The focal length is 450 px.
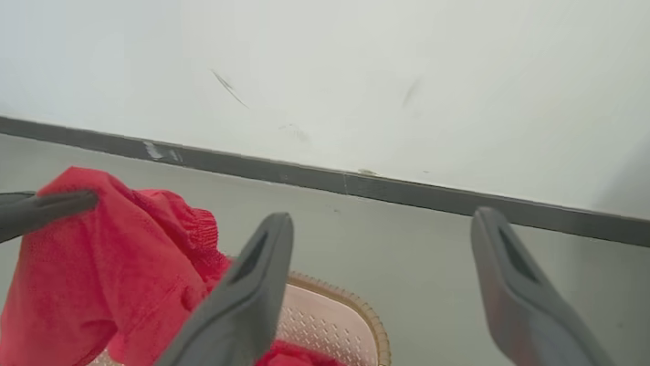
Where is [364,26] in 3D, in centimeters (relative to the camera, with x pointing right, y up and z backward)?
(4.3, 16.5, -47.8)

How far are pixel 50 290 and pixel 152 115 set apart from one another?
526mm

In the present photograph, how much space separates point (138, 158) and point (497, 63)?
0.638 metres

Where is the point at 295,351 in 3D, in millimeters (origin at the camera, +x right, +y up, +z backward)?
(-30, -175, -464)

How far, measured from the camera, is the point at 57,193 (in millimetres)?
237

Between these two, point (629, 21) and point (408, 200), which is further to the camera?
point (408, 200)

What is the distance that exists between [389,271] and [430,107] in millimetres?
214

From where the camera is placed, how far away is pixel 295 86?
1.885 feet

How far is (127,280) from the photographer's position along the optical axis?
250 millimetres

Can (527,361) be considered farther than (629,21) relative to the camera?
No

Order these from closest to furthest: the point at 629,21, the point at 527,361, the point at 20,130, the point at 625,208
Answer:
the point at 527,361 → the point at 629,21 → the point at 625,208 → the point at 20,130

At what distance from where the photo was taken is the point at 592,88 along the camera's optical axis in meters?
0.425

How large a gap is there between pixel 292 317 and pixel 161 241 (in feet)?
0.692

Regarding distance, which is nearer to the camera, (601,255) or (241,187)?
(601,255)

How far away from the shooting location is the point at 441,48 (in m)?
0.461

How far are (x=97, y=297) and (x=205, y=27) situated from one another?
0.400 metres

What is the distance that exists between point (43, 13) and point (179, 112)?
0.733 ft

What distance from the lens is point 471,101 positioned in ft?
1.612

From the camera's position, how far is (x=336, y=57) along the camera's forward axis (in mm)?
520

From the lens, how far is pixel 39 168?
2.821 feet

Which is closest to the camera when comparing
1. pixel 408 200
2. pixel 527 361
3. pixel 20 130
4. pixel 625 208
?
pixel 527 361

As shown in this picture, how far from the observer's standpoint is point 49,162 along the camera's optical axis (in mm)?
868

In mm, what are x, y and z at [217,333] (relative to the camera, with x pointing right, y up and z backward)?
(-17, -25, -74)
